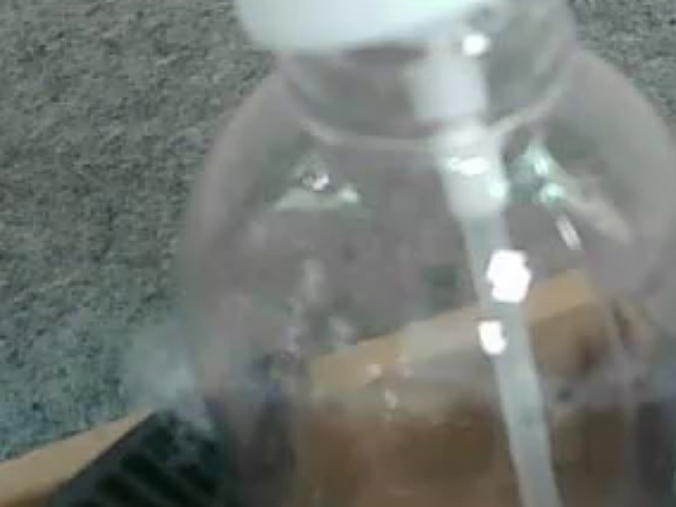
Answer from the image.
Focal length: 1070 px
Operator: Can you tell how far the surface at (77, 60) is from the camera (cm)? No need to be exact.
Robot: 22
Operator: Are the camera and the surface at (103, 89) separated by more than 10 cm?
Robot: Yes
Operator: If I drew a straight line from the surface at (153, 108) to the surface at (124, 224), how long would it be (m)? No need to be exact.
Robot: 0.03
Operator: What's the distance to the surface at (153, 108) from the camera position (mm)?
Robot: 205
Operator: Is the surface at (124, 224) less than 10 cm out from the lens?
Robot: No
